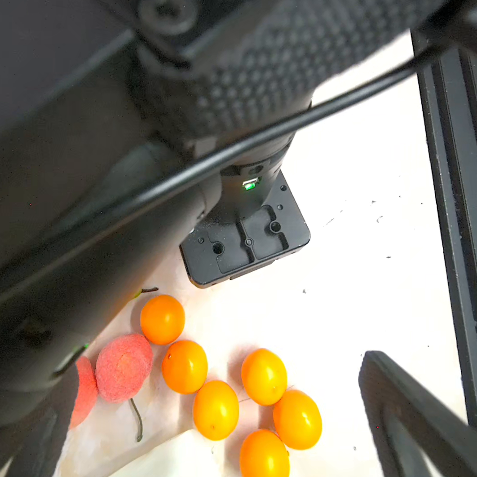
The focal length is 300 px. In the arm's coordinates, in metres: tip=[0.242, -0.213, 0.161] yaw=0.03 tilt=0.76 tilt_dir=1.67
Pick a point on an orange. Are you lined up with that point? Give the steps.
Orange: at (185, 361)
Where the gripper would land if it went straight down: (224, 326)
Error right in the image ≈ -0.027 m
Error up in the image ≈ -0.018 m
Image right, in the arm's axes = (cos(yaw), sin(yaw)) = (cos(0.03), sin(0.03)) = (1.000, 0.030)
Image up, in the arm's axes = (-sin(yaw), cos(yaw)) = (-0.030, 1.000)
Move = error right · image right + error up · image up = -0.027 · (1.000, 0.030) + (-0.018) · (-0.030, 1.000) = (-0.026, -0.019) m
Target = tip + move = (0.242, -0.213) + (-0.026, -0.019) = (0.216, -0.232) m
Length of the move = √((-0.026)² + (-0.019)²) = 0.032 m
Lined up (within 0.02 m)? 0.032 ≥ 0.02, so no
